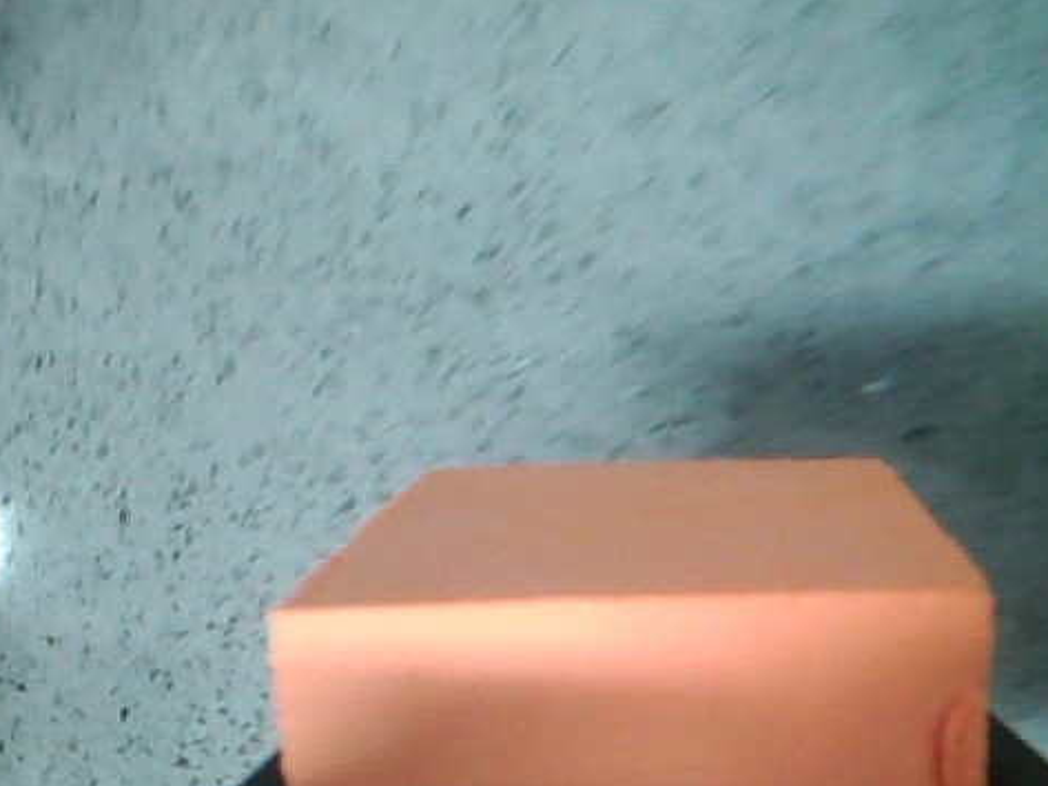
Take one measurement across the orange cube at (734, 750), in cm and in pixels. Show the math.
Real span ~ 5.9 cm
Edge pixels: (284, 750), (984, 750)
Span in the image = 984 - 284 = 700 px
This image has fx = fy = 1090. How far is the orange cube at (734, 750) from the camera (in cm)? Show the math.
Distance from the camera = focal length * real span / span in the image = 1090 * 5.9 / 700 = 9.2 cm
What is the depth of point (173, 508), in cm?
23.0
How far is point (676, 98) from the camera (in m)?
0.201
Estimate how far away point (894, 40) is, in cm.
19.2
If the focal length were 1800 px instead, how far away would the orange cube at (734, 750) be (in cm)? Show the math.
Distance from the camera = focal length * real span / span in the image = 1800 * 5.9 / 700 = 15.2 cm
